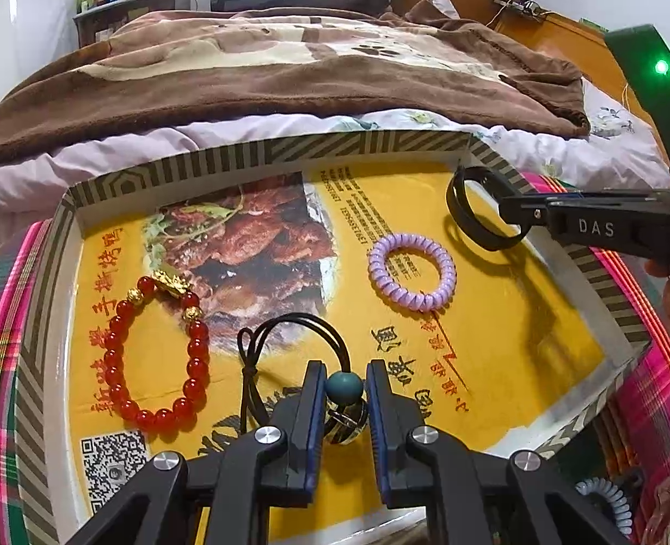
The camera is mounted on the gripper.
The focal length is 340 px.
| farther item, the teal bead at (345, 385) vs the tray at (266, 152) | the tray |
| camera depth of pixel (538, 232) | 0.217 metres |
| the tray at (266, 152) to the teal bead at (345, 385) dist | 0.172 metres |
| depth reading for pixel (230, 261) | 0.181 metres |
| range to pixel (174, 101) | 0.413 metres |
| proximity winner pixel (91, 209) vs pixel (409, 90) | pixel (91, 209) |
| pixel (313, 399) depth from viewpoint | 0.089 metres |
| pixel (450, 276) distance from viewpoint | 0.180 metres |
